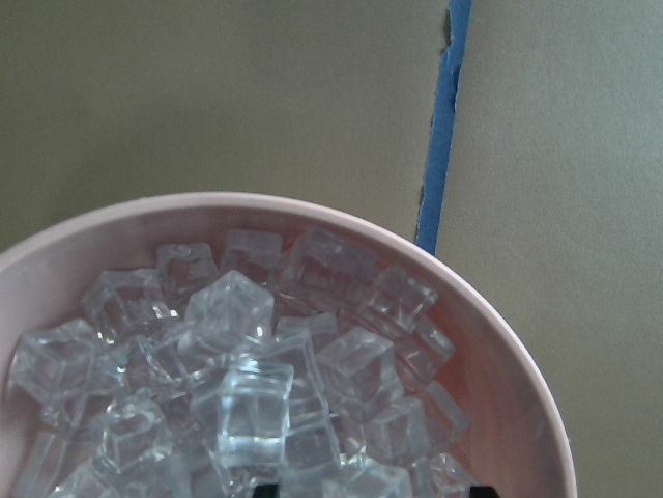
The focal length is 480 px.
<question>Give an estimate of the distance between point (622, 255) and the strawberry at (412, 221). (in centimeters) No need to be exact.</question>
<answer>There isn't a strawberry in this view.</answer>
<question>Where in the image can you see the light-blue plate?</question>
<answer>This photo doesn't show any light-blue plate.</answer>
<question>Of point (233, 231) and the pink bowl at (497, 342), which is a longer way from the camera?</question>
<answer>Point (233, 231).</answer>
